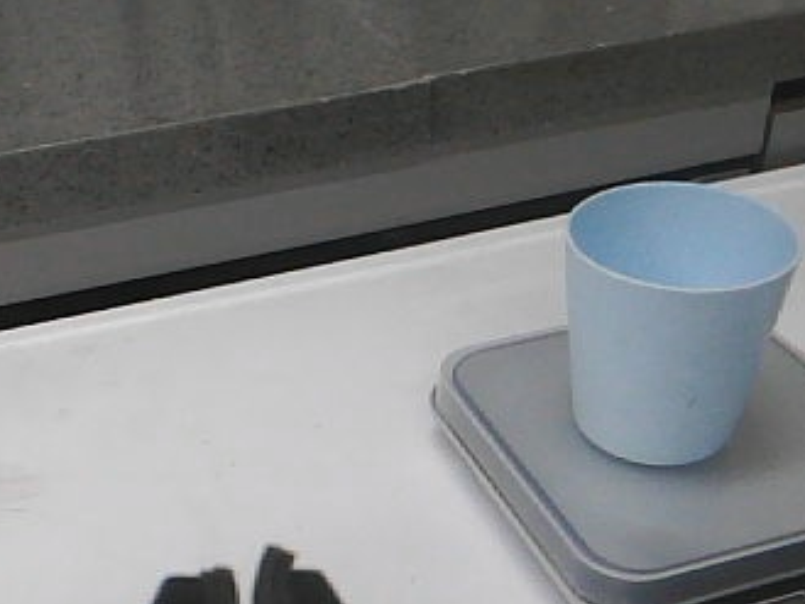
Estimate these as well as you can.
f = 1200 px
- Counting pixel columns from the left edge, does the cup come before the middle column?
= no
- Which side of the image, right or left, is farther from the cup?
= left
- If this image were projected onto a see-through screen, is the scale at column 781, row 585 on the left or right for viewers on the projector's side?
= right
